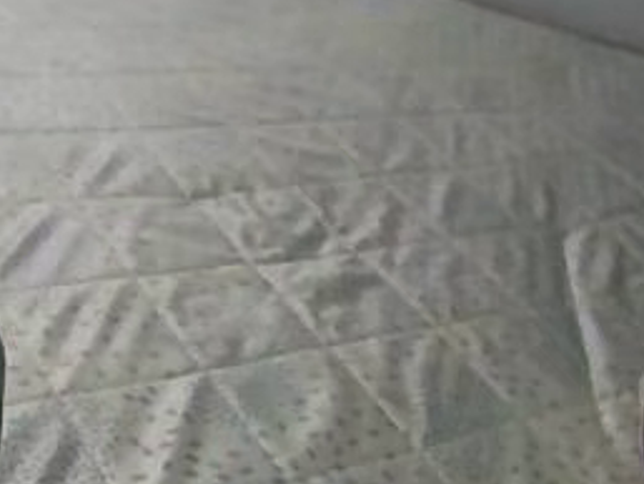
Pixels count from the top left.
The camera sees the point at [229, 6] at a depth of 44.0 in.
The camera sees the point at [602, 126] at a depth of 43.6 in.
The camera sees the point at [484, 33] at a depth of 49.2 in.
The camera sees the point at [357, 322] at a depth of 28.2 in.
The camera sees the point at [377, 430] at a depth of 24.8 in.
